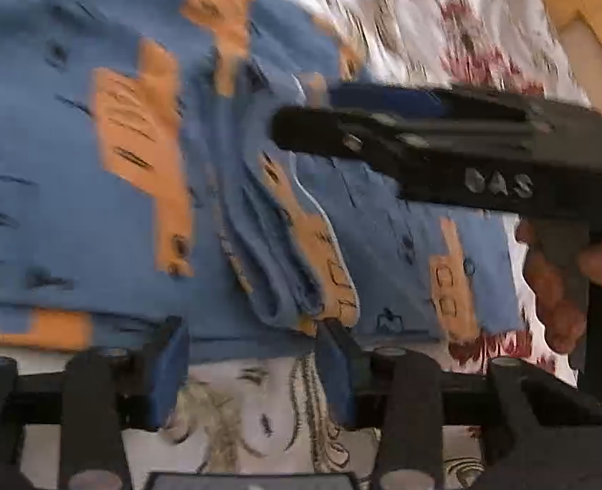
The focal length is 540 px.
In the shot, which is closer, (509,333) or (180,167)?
(180,167)

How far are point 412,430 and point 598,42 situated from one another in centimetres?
77.6

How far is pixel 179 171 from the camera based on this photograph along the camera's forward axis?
0.19 metres

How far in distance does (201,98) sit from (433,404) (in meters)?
0.18

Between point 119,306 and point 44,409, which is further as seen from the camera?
point 119,306

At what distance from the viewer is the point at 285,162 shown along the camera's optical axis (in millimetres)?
228

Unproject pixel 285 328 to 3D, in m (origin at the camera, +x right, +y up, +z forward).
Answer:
(-0.005, -0.030, 0.193)

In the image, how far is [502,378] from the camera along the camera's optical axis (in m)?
0.09

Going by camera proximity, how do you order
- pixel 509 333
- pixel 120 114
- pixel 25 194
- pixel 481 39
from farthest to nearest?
pixel 481 39 > pixel 509 333 > pixel 120 114 > pixel 25 194

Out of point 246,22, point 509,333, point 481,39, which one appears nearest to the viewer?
point 246,22

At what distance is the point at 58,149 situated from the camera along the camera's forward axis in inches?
5.94

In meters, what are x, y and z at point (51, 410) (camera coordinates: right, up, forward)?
(-0.043, -0.030, 0.084)

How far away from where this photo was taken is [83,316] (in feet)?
0.45

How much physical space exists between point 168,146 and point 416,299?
0.14 m

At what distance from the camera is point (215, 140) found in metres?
0.22

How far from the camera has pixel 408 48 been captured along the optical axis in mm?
425

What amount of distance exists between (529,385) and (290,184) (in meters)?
0.15

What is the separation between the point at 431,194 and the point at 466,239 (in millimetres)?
178

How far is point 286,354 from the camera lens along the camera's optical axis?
19.2 centimetres

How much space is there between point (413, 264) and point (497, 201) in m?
0.13

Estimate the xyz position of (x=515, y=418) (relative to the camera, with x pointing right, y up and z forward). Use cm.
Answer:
(3.4, -2.7, 7.5)

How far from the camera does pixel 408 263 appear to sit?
26.6cm

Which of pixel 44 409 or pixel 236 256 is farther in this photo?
pixel 236 256
